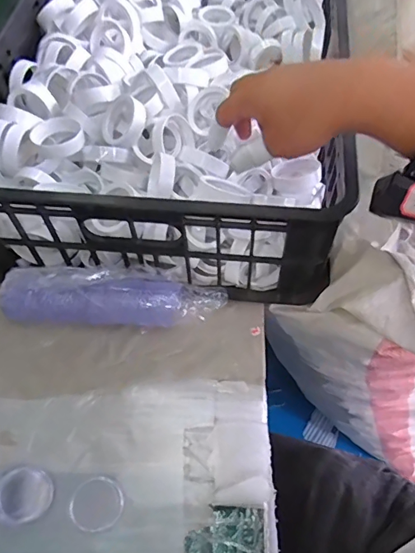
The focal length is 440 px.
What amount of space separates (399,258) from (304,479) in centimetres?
26.0

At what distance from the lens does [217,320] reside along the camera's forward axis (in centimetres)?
46.7

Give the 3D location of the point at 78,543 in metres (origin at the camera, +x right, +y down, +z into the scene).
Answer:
(-0.107, 0.221, 0.334)

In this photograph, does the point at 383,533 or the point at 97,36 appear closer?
the point at 383,533

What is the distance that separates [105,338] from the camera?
46.0 centimetres

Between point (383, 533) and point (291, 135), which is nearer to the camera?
point (291, 135)

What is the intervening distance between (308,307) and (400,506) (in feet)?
0.779

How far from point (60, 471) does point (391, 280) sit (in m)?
0.349

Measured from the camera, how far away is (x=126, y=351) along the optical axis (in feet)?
1.475

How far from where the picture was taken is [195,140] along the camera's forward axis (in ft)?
1.647

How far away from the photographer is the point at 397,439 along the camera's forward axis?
2.923 ft

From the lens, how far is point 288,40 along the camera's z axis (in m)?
0.642

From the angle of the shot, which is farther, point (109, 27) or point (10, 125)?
point (109, 27)

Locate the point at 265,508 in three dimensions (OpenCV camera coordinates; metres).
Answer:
(0.050, 0.202, 0.350)

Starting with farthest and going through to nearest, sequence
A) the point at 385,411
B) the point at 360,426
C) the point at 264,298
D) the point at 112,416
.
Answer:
the point at 360,426
the point at 385,411
the point at 264,298
the point at 112,416

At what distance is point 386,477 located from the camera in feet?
1.561

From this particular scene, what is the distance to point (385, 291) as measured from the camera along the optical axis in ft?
1.348

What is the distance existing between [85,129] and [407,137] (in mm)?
333

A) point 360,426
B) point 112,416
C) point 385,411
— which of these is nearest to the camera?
point 112,416

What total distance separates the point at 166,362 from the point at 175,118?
0.258 meters

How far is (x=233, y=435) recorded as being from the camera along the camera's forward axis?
383 mm

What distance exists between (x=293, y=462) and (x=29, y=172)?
1.378 feet

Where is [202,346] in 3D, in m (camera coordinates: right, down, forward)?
(-0.005, 0.075, 0.450)
